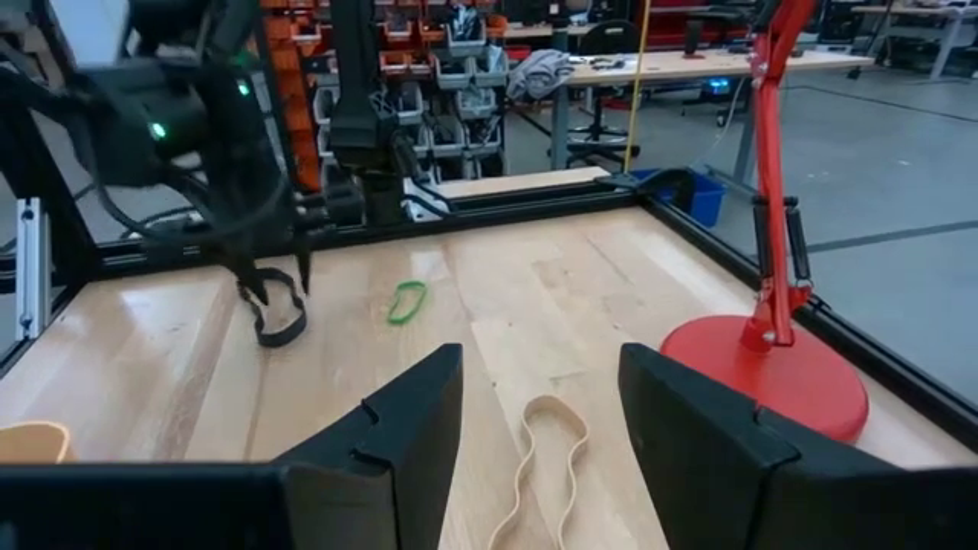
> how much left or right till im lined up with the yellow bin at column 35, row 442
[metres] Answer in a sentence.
The sideways correction needed to align the end effector with the yellow bin at column 35, row 442 is 0.270 m left.
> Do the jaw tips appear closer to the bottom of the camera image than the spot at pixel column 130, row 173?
Yes.
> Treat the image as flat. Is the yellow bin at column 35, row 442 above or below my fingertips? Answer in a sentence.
In the image, the yellow bin at column 35, row 442 is below the fingertips.
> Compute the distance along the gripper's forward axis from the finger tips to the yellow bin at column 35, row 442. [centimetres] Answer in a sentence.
Looking down the gripper's axis, the fingertips are behind the yellow bin at column 35, row 442 by 13.1 cm.
